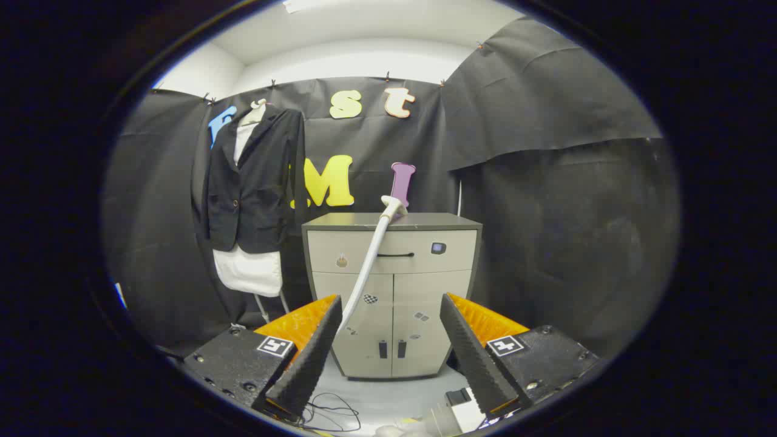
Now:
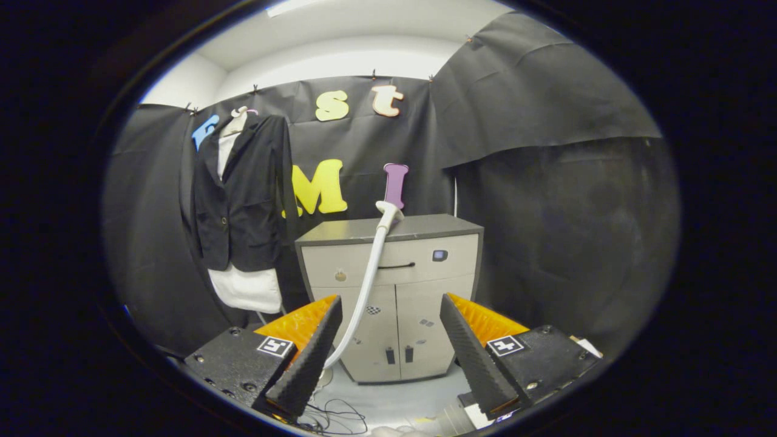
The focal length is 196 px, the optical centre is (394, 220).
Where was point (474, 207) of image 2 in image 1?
[477, 208]
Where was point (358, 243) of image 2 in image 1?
[361, 230]
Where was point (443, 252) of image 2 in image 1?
[442, 245]
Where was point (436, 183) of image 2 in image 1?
[442, 185]
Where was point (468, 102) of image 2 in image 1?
[476, 107]
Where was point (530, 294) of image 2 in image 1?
[526, 294]
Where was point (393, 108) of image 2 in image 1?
[404, 110]
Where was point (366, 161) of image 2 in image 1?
[375, 159]
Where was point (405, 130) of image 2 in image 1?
[415, 131]
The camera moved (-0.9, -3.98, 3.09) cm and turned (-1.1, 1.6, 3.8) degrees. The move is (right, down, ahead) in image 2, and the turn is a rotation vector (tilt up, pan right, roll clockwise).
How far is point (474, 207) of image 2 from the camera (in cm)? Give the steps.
Same point in image 1: (477, 208)
Lens distortion: small
Without the rotation = (477, 208) rotated by (1.1, -1.6, -3.8) degrees = (470, 199)
Disparity in y = 199 - 207 = -8 px, too small to triangulate
Depth: about 90.2 cm
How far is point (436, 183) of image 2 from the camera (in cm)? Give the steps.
Same point in image 1: (442, 185)
Lens distortion: small
Without the rotation = (442, 185) rotated by (1.1, -1.6, -3.8) degrees = (434, 178)
Disparity in y = 178 - 183 = -5 px, too small to triangulate
Depth: about 104.0 cm
